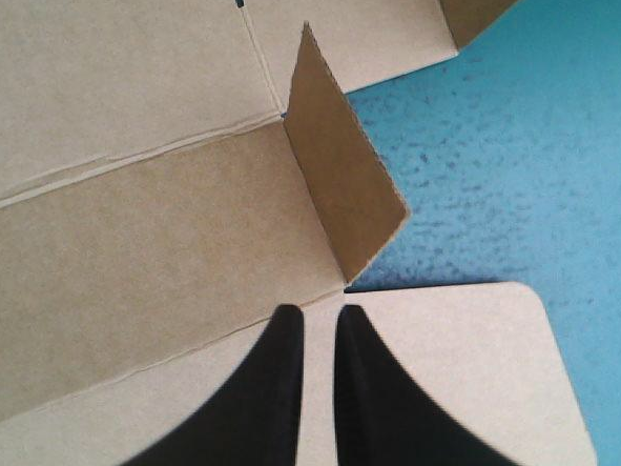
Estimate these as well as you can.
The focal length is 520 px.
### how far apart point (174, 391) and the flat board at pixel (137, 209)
approx. 93 millimeters

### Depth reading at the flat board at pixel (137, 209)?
approx. 263 millimeters

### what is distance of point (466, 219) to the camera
approx. 288 millimeters

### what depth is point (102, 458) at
approx. 259 millimeters

